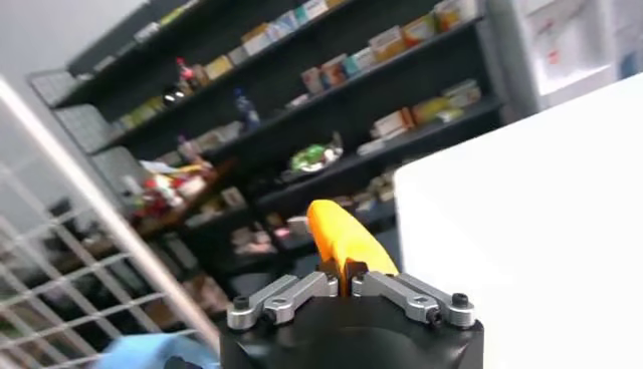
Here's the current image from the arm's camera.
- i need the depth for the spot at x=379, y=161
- It's roughly 1.9 m from the lens.
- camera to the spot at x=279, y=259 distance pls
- That's 2.0 m.
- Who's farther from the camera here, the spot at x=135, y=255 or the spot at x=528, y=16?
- The spot at x=528, y=16, it's more distant.
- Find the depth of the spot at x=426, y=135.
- The spot at x=426, y=135 sits about 1.6 m away.
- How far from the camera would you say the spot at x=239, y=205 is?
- The camera is 2.1 m from the spot at x=239, y=205.
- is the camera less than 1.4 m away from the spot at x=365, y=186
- No.
